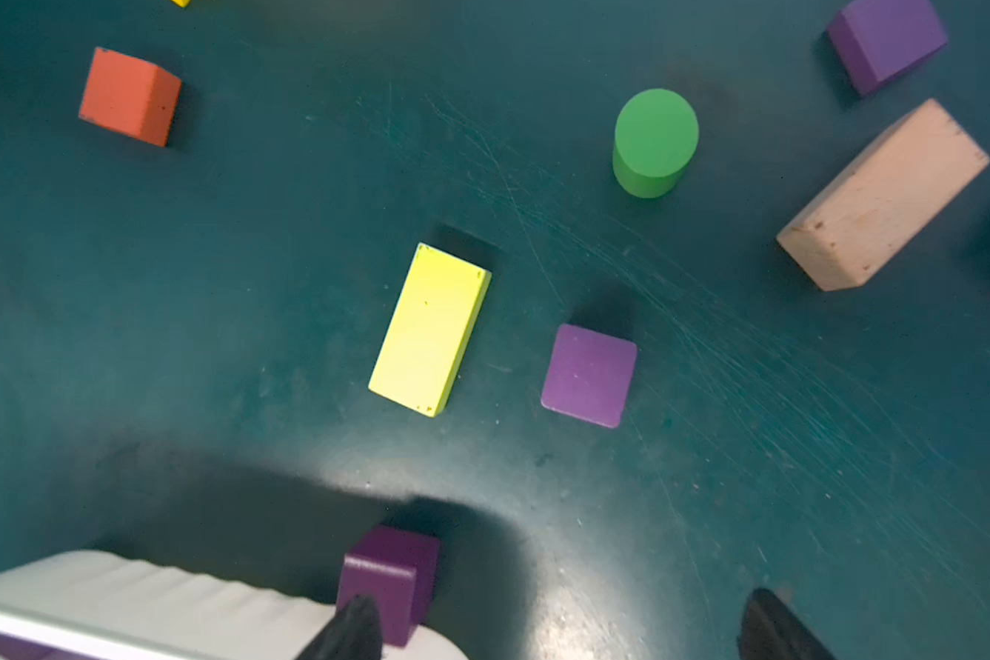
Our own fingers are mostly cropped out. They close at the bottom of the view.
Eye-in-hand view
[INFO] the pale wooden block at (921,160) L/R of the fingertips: right
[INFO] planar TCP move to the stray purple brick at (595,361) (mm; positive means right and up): +16, +4
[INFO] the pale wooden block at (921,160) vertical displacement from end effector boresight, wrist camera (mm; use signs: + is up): +65
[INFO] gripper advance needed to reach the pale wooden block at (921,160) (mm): 119
